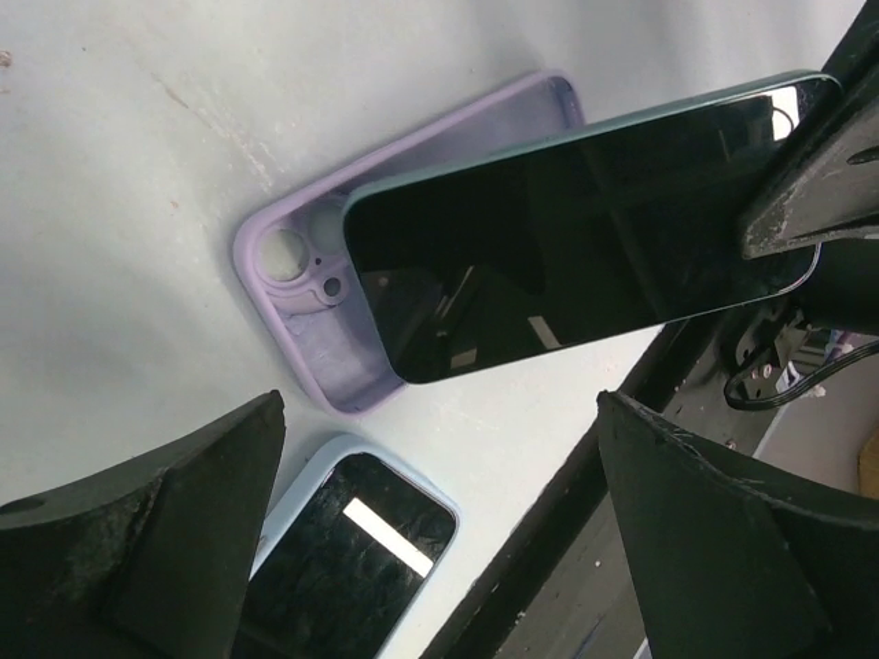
- Is the lilac case at (x=316, y=315) right or left of the gripper's fingertips from this viewpoint?
- left
- What direction should the gripper shift laterally to get farther from the phone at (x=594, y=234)?
- left
